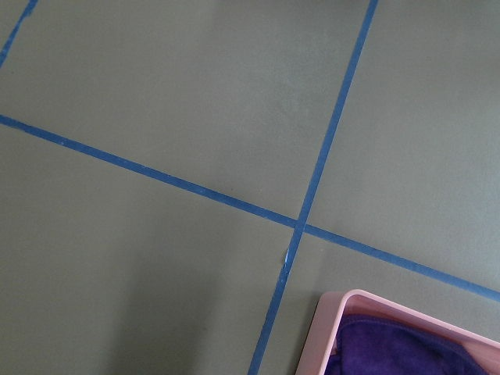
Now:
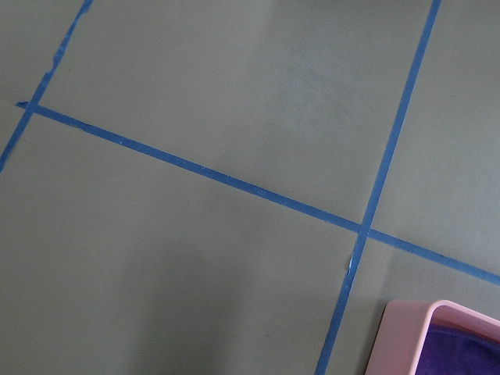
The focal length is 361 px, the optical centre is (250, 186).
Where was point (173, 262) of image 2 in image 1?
[113, 260]
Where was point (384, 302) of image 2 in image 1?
[318, 294]
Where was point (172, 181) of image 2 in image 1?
[112, 181]
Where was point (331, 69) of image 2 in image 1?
[270, 70]
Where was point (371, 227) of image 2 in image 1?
[307, 222]
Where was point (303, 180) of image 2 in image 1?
[241, 178]
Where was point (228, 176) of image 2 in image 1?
[168, 175]
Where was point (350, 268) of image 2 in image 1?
[286, 262]
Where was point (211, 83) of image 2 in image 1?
[152, 85]
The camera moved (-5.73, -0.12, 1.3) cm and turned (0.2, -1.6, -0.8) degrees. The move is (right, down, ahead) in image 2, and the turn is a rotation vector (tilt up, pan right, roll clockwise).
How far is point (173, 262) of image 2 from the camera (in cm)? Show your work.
Same point in image 1: (113, 260)
Lens distortion: small
Without the rotation = (113, 260) rotated by (-0.2, 1.6, 0.8) degrees = (123, 259)
Disparity in x = 123 - 173 = -50 px
Pixels from centre = 123 - 250 = -127 px
Depth = (focal length * move right - pixels from centre * move ahead) / disparity = (361 * (-5.73) - (-127) * 1.3) / (-50) = (-2068.53 - (-165.1)) / (-50) = -1903.43 / (-50) = 38.1 cm
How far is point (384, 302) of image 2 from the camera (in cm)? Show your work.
Same point in image 1: (318, 294)
Lens distortion: small
Without the rotation = (318, 294) rotated by (-0.2, 1.6, 0.8) degrees = (327, 297)
Disparity in x = 327 - 384 = -57 px
Pixels from centre = 327 - 250 = 77 px
Depth = (focal length * move right - pixels from centre * move ahead) / disparity = (361 * (-5.73) - 77 * 1.3) / (-57) = (-2068.53 - 100.1) / (-57) = -2168.63 / (-57) = 38.0 cm
